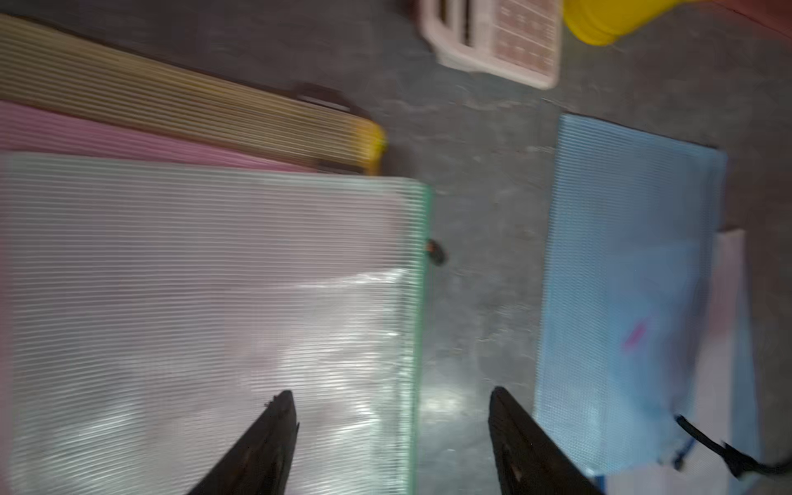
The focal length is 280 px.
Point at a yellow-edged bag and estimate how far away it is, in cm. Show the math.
Location: (172, 95)
Edge pixels: (180, 138), (195, 72)
Size in the image = √((195 − 180)² + (138 − 72)²) = 68 px
Actual size ≈ 3.9 cm
Distance = focal length × actual size ÷ size in the image = 280 × 3.9 ÷ 68 = 16.1 cm
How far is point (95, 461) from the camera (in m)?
0.167
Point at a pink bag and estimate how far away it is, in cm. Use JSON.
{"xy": [107, 137], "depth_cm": 16.0}
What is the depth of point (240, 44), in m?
0.179
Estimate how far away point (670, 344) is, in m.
0.331
